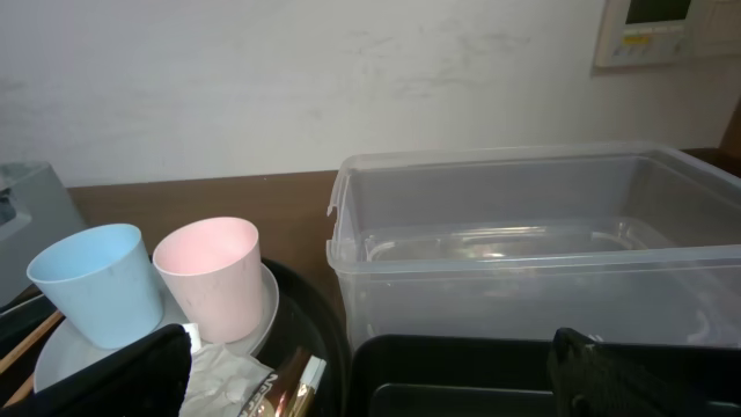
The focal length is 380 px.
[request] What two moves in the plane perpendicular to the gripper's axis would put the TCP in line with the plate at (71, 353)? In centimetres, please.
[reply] It's 24.3 cm left and 16.4 cm down in the gripper's frame.
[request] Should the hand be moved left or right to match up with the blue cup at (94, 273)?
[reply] Easy: left.
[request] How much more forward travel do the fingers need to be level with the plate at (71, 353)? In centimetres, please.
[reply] That'd be 15.3 cm.
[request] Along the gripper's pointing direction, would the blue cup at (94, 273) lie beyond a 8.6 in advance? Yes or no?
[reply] no
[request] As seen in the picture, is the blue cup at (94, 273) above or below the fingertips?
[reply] The blue cup at (94, 273) appears above the fingertips in the picture.
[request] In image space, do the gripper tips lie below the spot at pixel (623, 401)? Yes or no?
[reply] No.
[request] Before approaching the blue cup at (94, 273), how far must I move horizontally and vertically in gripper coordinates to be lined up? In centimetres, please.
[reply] You'd move 19.2 cm left and 7.9 cm down.
